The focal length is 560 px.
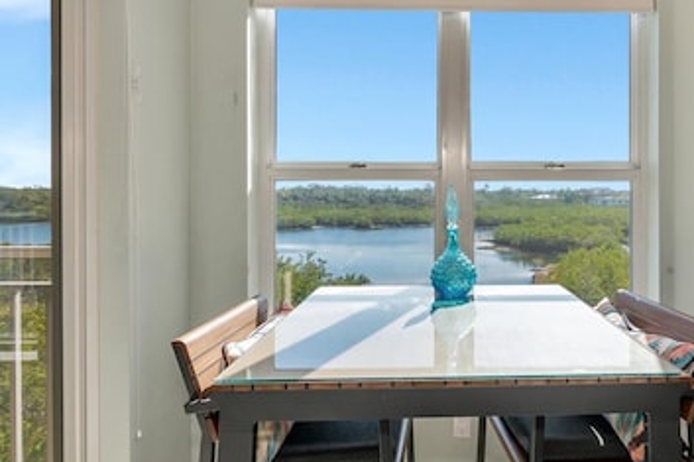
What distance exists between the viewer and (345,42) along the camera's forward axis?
2.40 metres

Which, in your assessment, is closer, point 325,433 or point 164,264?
point 325,433

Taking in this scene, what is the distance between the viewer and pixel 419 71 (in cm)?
234

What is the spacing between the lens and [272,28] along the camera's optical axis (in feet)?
8.06

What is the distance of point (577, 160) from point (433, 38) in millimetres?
801

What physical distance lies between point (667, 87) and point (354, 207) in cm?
139

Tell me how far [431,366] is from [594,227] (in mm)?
1406

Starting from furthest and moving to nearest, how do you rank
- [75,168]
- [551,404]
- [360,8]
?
[360,8] > [75,168] > [551,404]

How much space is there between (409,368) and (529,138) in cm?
143

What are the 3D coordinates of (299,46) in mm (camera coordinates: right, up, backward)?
(-178, 784, -2440)

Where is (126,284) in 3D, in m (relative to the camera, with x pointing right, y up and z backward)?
(-0.66, -0.16, -1.91)

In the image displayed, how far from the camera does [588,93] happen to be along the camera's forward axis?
222 cm

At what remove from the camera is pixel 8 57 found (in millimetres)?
1627

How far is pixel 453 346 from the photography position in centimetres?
133

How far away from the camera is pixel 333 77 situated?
241 cm

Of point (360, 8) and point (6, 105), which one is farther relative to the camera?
point (360, 8)

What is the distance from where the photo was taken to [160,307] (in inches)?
84.3

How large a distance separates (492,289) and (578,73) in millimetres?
1017

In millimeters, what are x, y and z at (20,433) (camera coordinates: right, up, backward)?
(-846, -543, -1703)

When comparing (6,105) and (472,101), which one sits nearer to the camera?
(6,105)

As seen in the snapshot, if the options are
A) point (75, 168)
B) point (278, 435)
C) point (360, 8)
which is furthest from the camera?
point (360, 8)

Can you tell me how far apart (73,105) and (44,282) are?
54cm

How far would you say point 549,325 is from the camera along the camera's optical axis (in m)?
1.49
